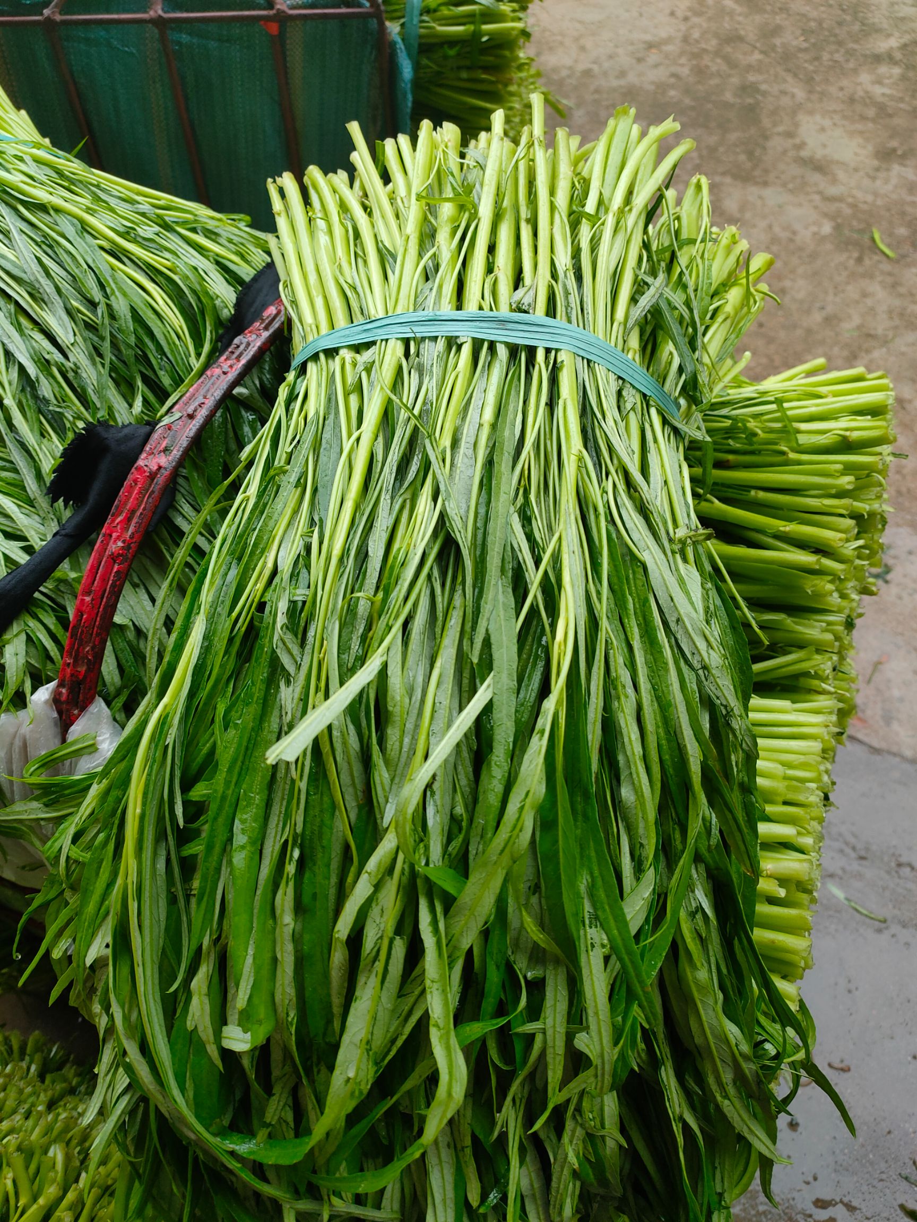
I'd like the real length of the teal plastic band at (495, 332), please. Measure in centimeters. Roughly is fine. 18 centimetres.
Estimate depth: the teal plastic band at (495, 332). Measure in centimeters. Roughly is fine. 56 centimetres.
